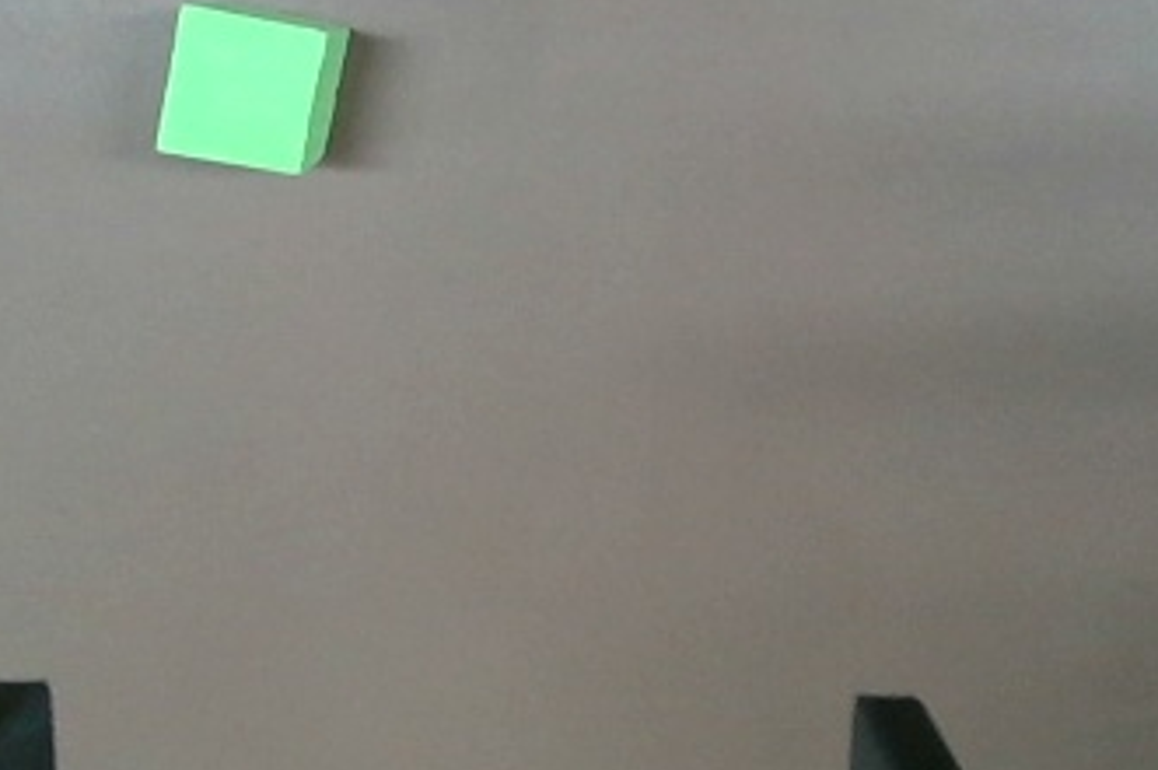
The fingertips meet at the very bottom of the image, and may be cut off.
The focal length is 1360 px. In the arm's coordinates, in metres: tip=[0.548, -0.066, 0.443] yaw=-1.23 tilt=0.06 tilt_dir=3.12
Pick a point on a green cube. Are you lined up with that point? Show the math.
Green cube: at (253, 82)
Going straight down, the gripper lands at: (539, 247)
Gap right in the picture ≈ -0.111 m
Gap up in the picture ≈ 0.075 m
Picture right, in the arm's axes = (cos(yaw), sin(yaw)) = (cos(-1.23), sin(-1.23)) = (0.334, -0.942)
Picture up, in the arm's axes = (-sin(yaw), cos(yaw)) = (0.942, 0.334)
Move = gap right · picture right + gap up · picture up = -0.111 · (0.334, -0.942) + 0.075 · (0.942, 0.334) = (0.034, 0.130) m
Target = tip + move = (0.548, -0.066) + (0.034, 0.130) = (0.582, 0.064) m
Length of the move = √(0.034² + 0.130²) = 0.134 m
Lined up (within 0.02 m)? 0.134 ≥ 0.02, so no
